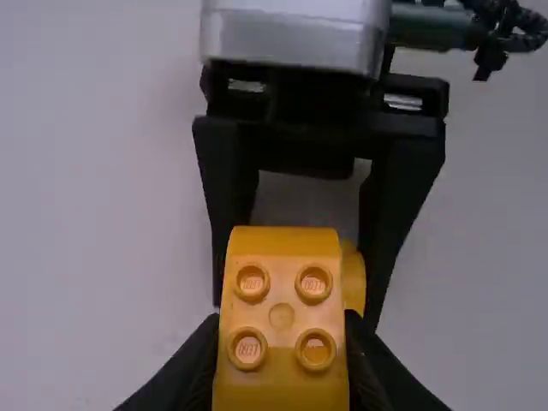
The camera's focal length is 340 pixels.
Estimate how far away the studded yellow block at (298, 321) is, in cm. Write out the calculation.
Real size ≈ 3.1 cm
Edge pixels: (221, 315), (344, 326)
Apparent size = √((344 − 221)² + (326 − 315)²) = 123 px
Depth = focal length × real size / apparent size = 340 × 3.1 / 123 = 8.6 cm
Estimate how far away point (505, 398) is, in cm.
14.3
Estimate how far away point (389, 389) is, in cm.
5.7
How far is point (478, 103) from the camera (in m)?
0.252
